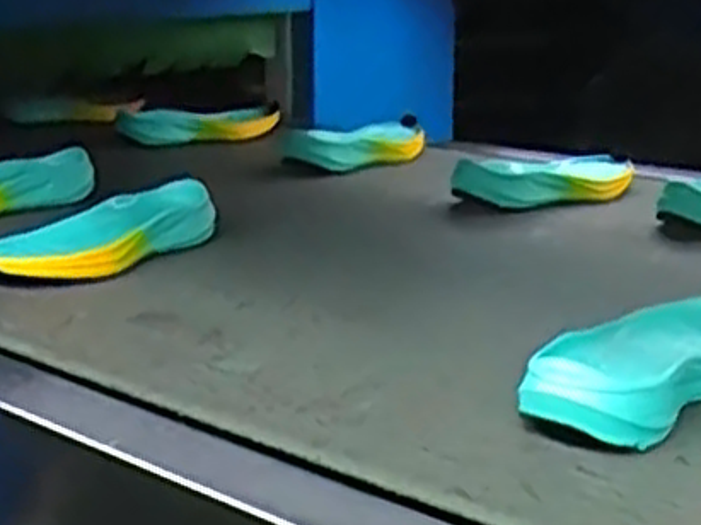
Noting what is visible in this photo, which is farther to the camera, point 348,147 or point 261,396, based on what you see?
point 348,147

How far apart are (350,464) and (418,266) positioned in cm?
32.8

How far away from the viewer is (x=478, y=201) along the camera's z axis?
102.5 cm

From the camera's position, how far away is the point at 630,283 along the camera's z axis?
79.2cm

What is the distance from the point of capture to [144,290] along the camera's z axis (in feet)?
2.561

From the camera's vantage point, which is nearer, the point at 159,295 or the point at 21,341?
the point at 21,341

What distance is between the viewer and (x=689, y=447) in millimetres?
525

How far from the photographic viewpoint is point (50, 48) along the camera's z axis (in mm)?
1195

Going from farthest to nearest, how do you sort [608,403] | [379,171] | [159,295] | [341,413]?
1. [379,171]
2. [159,295]
3. [341,413]
4. [608,403]

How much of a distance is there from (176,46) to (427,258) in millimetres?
631

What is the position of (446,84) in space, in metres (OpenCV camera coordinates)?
(0.143, -0.267, 1.695)

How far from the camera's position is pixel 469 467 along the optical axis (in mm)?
508

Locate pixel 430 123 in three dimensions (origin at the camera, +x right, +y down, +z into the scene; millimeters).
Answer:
(121, -209, 1702)

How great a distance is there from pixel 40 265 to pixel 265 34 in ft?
2.499

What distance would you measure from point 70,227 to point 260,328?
223mm

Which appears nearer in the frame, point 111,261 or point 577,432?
point 577,432

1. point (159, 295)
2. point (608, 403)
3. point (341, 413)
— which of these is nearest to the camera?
point (608, 403)

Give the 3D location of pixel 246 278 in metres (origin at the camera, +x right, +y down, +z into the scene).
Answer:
(-0.073, 0.011, 0.802)

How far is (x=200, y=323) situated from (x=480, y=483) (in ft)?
0.887

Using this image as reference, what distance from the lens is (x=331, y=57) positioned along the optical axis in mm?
1476

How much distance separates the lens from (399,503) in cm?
48.0

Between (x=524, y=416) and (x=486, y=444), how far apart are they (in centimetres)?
2.8

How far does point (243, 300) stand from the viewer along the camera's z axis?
29.65 inches
